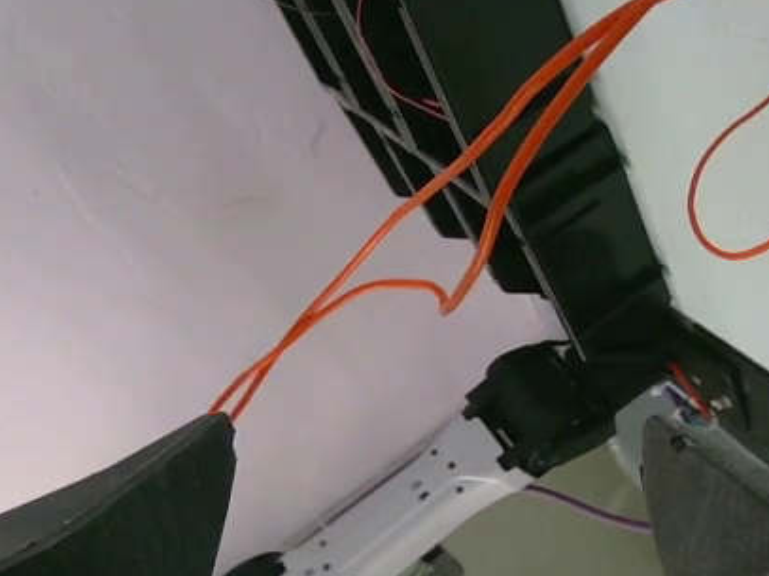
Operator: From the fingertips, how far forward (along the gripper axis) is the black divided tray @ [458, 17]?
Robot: It's 0.252 m.
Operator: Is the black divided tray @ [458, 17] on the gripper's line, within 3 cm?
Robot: no
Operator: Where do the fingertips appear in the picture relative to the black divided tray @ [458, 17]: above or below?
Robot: In the picture, the fingertips are below the black divided tray @ [458, 17].
